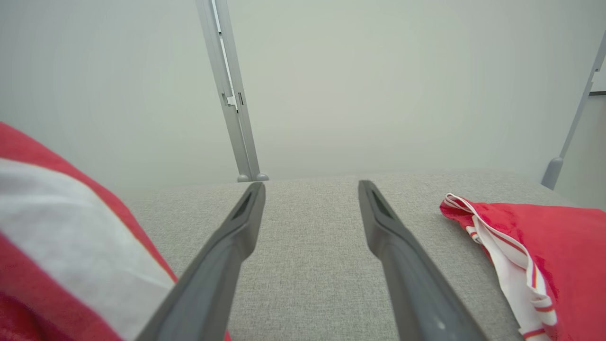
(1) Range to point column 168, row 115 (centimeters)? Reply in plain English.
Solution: 72.0 centimetres.
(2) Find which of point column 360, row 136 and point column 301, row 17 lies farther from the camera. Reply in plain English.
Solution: Point column 360, row 136 is the farther one.
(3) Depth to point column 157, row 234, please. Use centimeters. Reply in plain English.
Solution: Approximately 32.9 centimetres.
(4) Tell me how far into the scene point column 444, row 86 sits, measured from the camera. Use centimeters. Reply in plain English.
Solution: I'd say 63.2 centimetres.
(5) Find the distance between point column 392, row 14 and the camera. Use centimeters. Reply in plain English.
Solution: I'd estimate 56.9 centimetres.
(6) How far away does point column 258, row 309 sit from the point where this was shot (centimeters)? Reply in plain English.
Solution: Point column 258, row 309 sits about 21.6 centimetres away.
